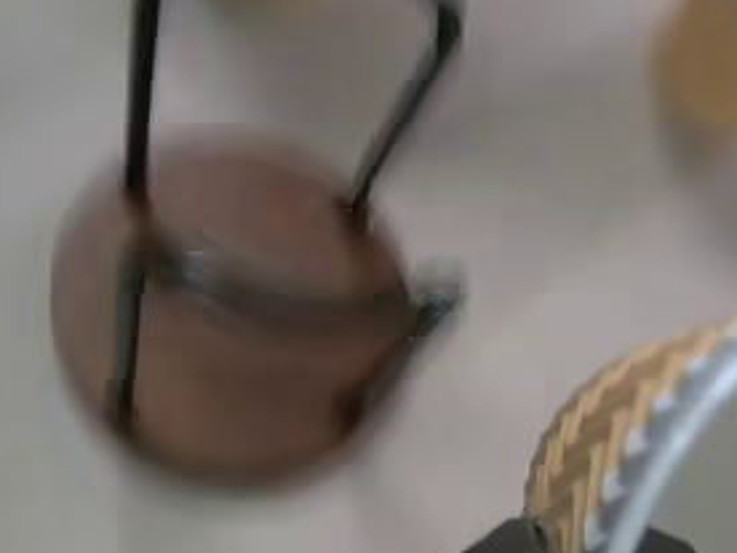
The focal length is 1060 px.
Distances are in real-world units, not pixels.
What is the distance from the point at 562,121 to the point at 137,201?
14.9 cm

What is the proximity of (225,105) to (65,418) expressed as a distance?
0.11 metres

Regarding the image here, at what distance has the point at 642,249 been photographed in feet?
1.20

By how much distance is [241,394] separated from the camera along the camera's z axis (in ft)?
1.01

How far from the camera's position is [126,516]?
29.4cm

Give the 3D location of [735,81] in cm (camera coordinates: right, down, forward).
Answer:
(12.5, -6.6, 36.1)

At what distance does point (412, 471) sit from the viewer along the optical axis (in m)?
0.32

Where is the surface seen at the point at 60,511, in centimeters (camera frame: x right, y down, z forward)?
(-8.5, 6.5, 29.1)

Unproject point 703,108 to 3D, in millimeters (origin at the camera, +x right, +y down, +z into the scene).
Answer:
(121, -60, 381)

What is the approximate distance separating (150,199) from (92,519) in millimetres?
95

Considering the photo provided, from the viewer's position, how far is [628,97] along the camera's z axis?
0.38 metres

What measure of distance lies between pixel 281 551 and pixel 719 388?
0.810ft

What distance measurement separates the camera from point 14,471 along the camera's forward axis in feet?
0.96

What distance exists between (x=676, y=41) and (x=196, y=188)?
0.17 meters

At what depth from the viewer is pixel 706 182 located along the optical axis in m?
0.38

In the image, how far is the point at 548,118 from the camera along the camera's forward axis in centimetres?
37.1

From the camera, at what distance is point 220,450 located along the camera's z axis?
11.90 inches
